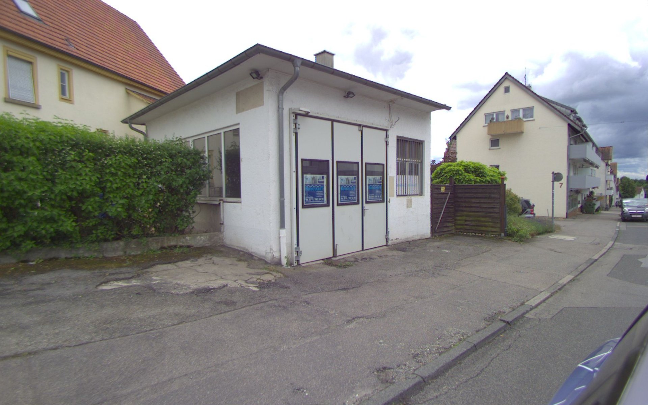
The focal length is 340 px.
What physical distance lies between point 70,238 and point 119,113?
1221 cm

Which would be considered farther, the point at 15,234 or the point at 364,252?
the point at 364,252

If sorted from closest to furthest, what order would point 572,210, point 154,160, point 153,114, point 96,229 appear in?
point 96,229 < point 154,160 < point 153,114 < point 572,210

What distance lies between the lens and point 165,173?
24.2 feet

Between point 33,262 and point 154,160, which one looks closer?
point 33,262

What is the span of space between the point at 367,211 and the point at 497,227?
6104 millimetres

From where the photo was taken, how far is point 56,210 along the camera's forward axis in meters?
6.38

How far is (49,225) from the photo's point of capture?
250 inches

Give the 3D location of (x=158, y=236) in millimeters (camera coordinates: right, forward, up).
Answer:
(-3662, 7600, -824)

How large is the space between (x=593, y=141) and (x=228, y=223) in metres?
43.5

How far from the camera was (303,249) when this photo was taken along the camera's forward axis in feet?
24.1

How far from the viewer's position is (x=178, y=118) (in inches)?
408

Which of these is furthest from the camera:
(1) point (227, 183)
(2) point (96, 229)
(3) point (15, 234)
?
(1) point (227, 183)

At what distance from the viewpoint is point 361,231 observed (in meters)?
8.83

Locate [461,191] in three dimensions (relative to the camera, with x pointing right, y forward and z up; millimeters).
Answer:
(5512, 12992, 250)

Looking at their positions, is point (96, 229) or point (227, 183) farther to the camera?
point (227, 183)

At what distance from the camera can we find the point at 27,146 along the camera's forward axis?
6.19 metres

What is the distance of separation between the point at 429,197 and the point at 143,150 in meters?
8.72

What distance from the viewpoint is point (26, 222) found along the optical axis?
6.24 metres

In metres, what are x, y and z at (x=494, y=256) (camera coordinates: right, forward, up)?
(4.42, 8.44, -1.41)

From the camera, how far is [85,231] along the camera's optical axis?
6.96m

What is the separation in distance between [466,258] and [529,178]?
98.5 feet

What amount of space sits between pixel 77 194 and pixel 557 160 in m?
36.6
